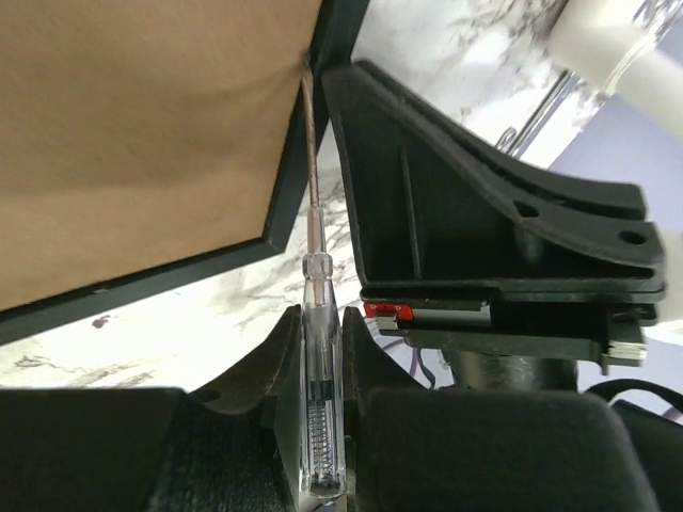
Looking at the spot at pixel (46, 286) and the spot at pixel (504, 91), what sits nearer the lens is the spot at pixel (46, 286).
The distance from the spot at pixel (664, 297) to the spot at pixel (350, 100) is 11.7 cm.
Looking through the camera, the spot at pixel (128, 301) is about 18.1 cm away.
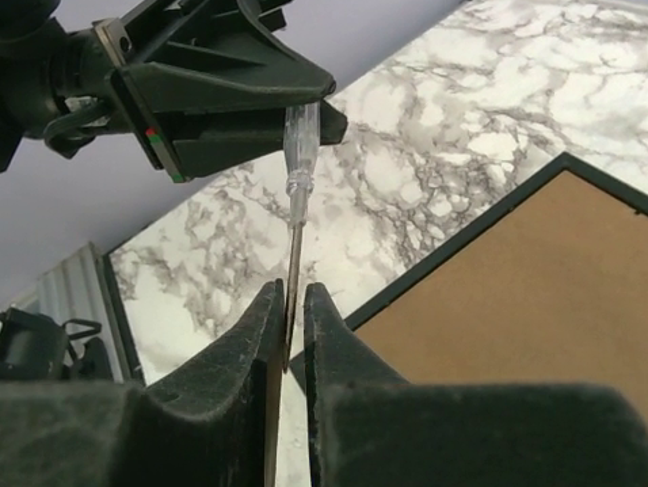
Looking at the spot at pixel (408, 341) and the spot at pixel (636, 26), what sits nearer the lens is the spot at pixel (408, 341).
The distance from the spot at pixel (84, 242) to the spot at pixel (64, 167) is 12.3 cm.
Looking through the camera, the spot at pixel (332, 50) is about 78.0 cm away.
